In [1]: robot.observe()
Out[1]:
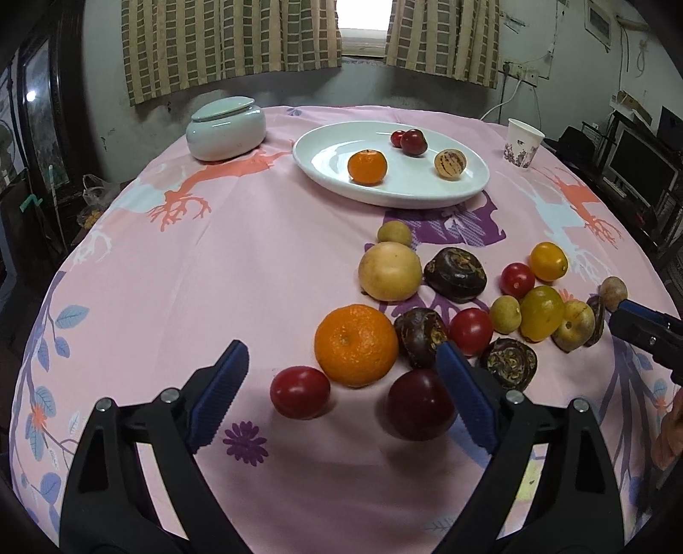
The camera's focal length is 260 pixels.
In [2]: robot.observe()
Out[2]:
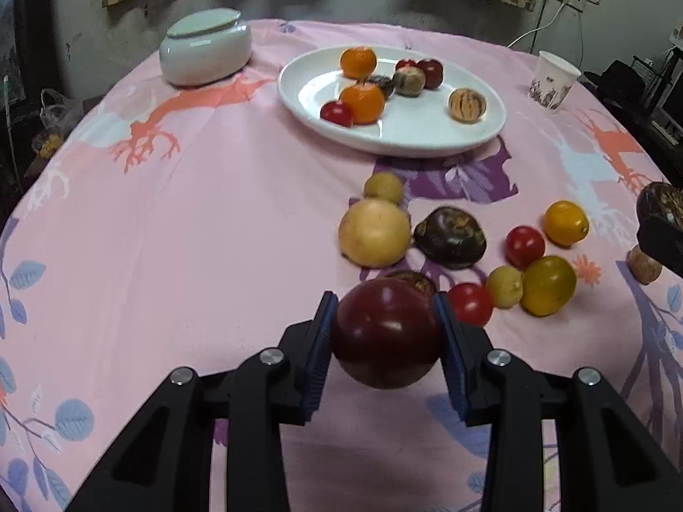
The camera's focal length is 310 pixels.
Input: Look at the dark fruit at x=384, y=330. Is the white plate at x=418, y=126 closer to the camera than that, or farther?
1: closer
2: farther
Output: 2
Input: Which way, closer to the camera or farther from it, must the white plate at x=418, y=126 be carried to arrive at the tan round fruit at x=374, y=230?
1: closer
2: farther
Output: 1
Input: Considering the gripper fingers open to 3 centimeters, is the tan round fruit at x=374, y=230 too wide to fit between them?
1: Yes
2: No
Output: 1
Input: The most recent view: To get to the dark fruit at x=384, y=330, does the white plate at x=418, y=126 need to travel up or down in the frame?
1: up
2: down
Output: 2
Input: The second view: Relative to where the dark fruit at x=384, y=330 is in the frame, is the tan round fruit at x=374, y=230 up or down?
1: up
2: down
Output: 1
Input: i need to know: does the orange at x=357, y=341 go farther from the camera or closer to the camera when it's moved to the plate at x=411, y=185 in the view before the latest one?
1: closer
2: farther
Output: 2
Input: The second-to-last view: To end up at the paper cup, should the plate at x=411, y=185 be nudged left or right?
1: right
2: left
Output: 1
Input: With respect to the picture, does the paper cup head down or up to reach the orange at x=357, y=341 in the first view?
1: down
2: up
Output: 1
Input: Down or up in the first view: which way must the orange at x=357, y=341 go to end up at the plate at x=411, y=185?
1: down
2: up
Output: 2
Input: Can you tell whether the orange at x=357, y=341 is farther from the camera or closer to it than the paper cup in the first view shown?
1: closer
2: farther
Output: 1
